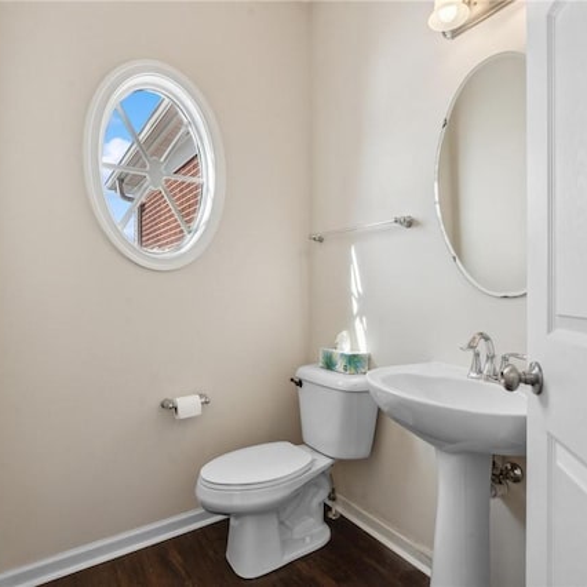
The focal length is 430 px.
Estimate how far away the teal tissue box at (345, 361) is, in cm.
194.5
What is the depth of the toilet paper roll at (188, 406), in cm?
189.4
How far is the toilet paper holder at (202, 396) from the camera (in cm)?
190.4
